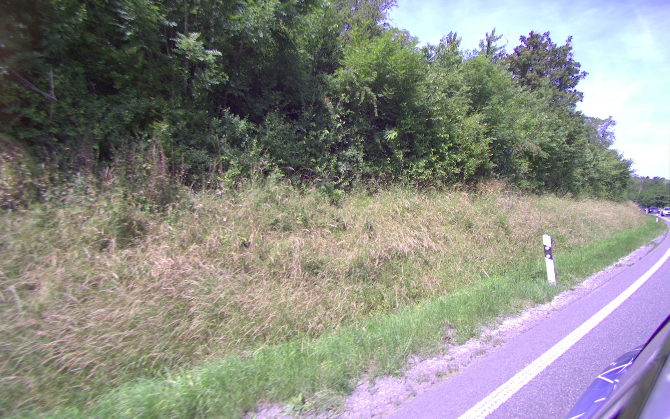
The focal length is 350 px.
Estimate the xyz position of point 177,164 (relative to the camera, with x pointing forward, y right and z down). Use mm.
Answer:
(6542, -2884, -745)

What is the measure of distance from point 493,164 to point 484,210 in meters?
3.23

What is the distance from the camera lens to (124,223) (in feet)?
15.9

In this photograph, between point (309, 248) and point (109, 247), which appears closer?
point (109, 247)

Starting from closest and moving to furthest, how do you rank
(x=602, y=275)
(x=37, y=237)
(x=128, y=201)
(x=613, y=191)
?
(x=37, y=237), (x=128, y=201), (x=602, y=275), (x=613, y=191)

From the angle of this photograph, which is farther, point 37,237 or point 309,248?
point 309,248

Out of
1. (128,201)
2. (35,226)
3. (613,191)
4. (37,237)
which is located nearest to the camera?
(37,237)

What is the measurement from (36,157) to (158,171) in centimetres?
172

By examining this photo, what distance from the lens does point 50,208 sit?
15.3ft

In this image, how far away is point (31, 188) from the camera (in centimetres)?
483

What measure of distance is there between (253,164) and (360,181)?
3203mm

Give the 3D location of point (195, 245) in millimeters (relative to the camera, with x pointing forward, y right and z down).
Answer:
(4946, -1932, 556)

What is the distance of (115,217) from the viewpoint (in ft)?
15.4

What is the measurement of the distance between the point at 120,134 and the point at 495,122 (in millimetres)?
13793

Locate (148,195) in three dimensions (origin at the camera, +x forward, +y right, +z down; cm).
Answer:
(547, -287, -16)

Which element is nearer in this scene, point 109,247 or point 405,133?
point 109,247

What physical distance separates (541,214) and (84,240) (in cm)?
1516

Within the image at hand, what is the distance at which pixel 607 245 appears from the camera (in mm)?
12206

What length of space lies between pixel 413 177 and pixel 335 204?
3743 millimetres

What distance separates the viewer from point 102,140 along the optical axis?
239 inches

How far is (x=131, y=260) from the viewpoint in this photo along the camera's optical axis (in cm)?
447

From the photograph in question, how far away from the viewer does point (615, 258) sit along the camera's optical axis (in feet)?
33.3

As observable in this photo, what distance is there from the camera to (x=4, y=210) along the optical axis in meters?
4.60
